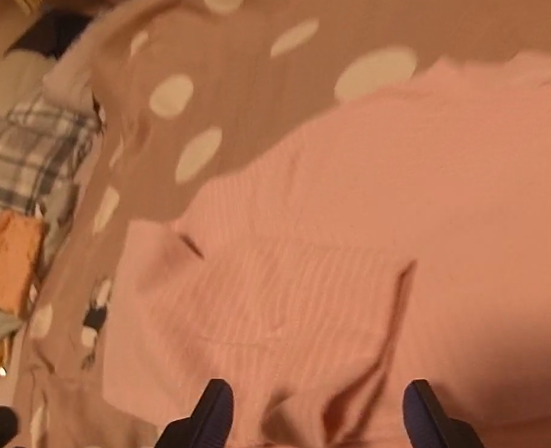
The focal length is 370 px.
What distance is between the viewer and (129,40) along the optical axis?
581 millimetres

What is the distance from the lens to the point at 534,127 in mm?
148

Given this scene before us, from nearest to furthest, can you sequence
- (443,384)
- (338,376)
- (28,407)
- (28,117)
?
(443,384) < (338,376) < (28,407) < (28,117)

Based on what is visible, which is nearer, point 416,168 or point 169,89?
point 416,168

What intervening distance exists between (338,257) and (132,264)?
0.149 meters

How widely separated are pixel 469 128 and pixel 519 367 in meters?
0.126

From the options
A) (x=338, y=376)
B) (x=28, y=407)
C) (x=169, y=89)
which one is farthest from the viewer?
(x=169, y=89)

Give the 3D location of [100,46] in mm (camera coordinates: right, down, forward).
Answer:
(-336, -349, 603)

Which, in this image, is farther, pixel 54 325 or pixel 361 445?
pixel 54 325

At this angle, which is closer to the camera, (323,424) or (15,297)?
(323,424)

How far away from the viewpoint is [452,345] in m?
0.119

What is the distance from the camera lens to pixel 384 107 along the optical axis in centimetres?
22.7

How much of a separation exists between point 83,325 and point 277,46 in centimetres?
38.0

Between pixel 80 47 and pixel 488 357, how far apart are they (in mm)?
1098

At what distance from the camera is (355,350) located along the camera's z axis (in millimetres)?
139

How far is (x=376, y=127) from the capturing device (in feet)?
0.721

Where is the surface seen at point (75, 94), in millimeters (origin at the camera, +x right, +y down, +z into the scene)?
(-513, -351, 825)

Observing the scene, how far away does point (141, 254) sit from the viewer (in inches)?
9.63

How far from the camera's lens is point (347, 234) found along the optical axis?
184 mm

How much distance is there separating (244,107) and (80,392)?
313mm

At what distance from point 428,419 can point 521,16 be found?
0.939 feet

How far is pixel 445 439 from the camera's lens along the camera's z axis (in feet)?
0.236

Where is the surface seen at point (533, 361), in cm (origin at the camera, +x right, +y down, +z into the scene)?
(8.5, 4.2, 9.6)
